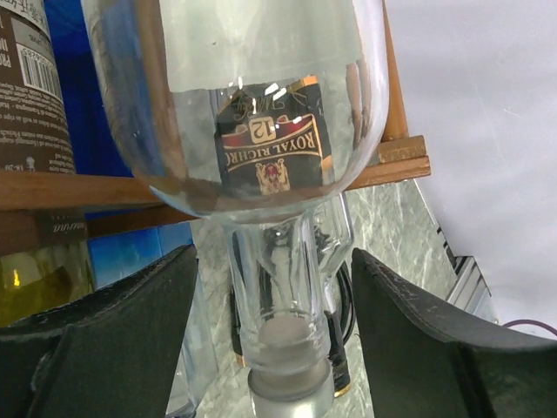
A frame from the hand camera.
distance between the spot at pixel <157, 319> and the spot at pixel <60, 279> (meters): 0.05
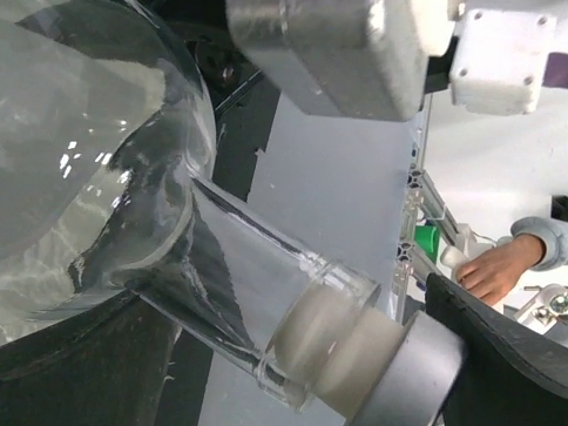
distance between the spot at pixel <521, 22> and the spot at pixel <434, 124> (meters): 1.72
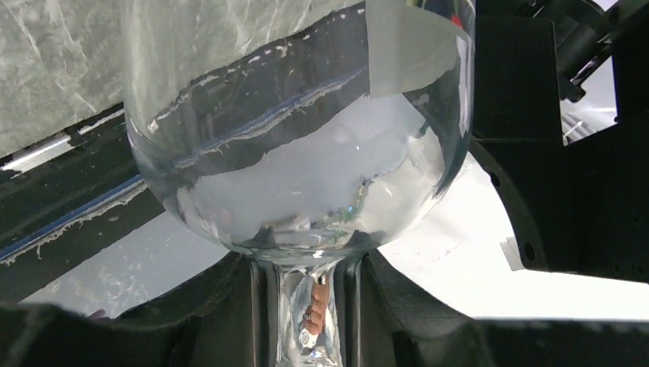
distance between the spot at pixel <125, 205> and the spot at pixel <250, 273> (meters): 0.21
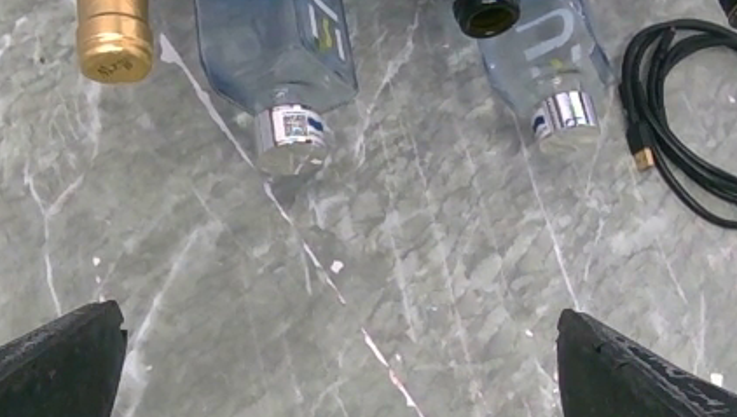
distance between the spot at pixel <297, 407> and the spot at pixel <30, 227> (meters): 0.17
